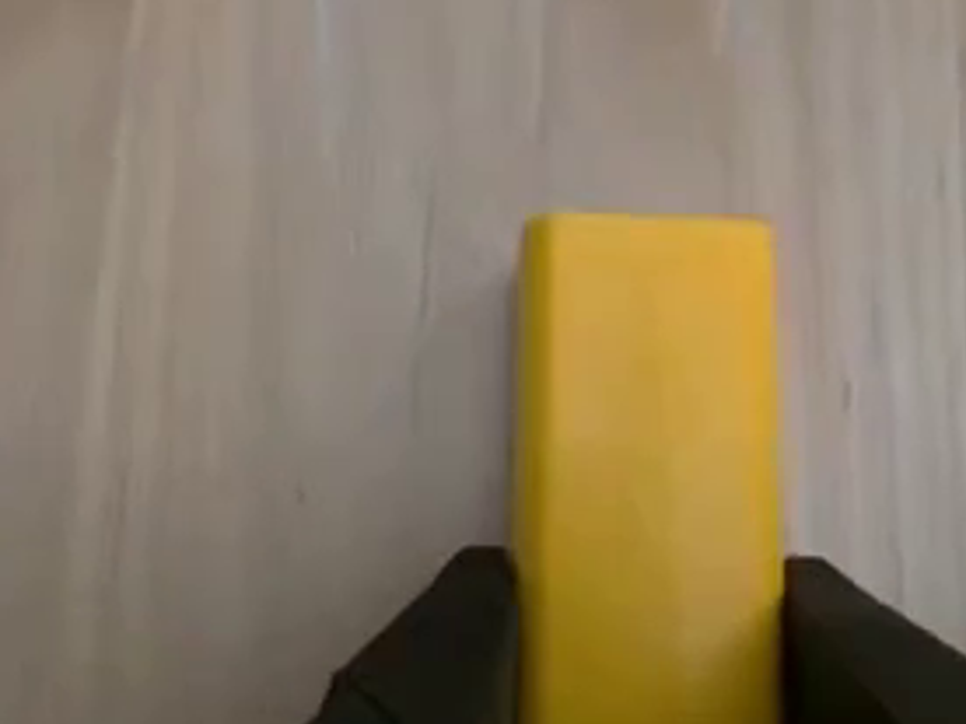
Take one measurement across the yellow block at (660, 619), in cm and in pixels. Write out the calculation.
Actual size: about 2.1 cm
Edge pixels: (519, 619), (782, 619)
Apparent size = 782 - 519 = 263 px
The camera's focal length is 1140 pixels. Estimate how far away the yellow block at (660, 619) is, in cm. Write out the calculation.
Distance from the camera = focal length * actual size / apparent size = 1140 * 2.1 / 263 = 9.1 cm
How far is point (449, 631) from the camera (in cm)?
8.5
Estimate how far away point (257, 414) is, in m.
0.107
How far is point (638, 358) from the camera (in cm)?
9.5
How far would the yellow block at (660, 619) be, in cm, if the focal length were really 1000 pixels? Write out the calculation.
Distance from the camera = focal length * actual size / apparent size = 1000 * 2.1 / 263 = 8.0 cm
